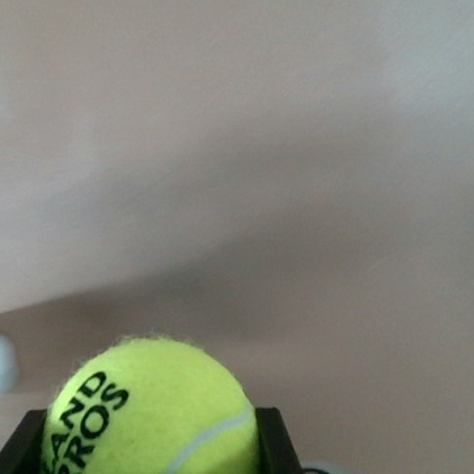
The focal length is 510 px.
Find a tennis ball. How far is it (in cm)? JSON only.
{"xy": [152, 441], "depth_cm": 11.9}
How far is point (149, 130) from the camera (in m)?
0.35
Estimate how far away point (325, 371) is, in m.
0.35
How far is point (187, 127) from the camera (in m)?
0.34
